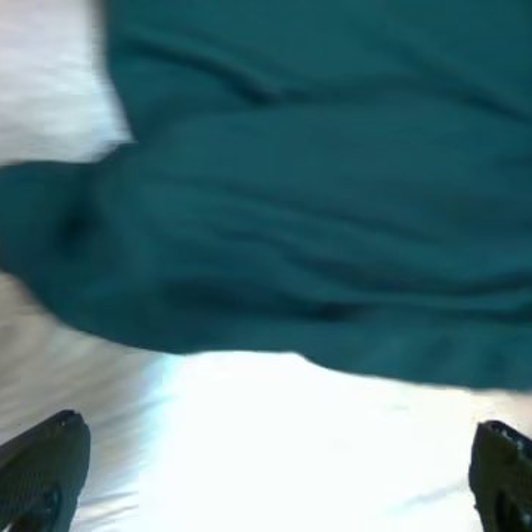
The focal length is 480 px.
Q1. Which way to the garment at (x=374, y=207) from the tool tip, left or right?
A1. Right for the garment at (x=374, y=207).

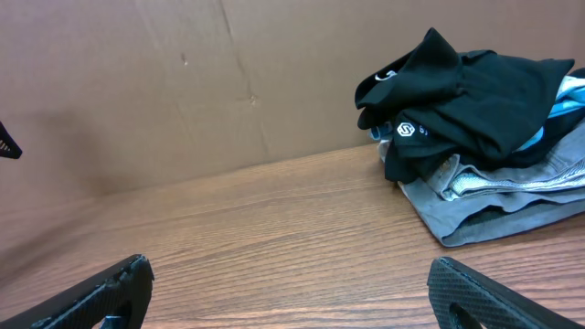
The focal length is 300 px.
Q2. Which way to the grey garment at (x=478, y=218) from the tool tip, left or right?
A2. Right for the grey garment at (x=478, y=218).

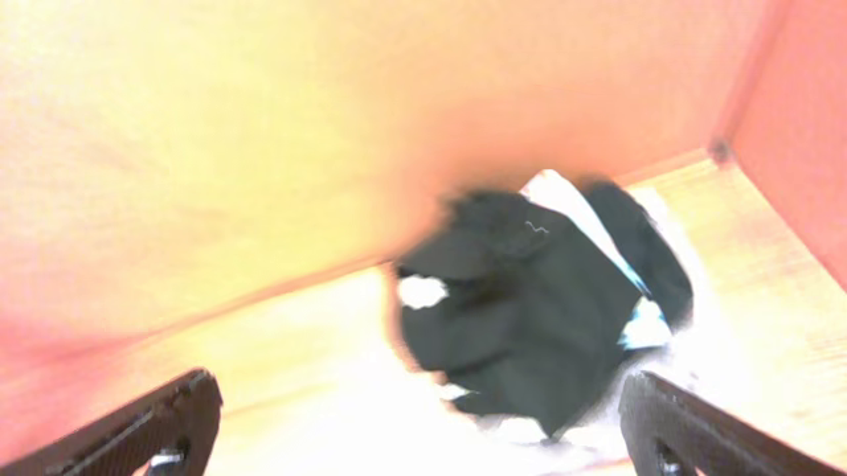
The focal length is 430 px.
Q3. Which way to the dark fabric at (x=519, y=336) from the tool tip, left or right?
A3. Right for the dark fabric at (x=519, y=336).

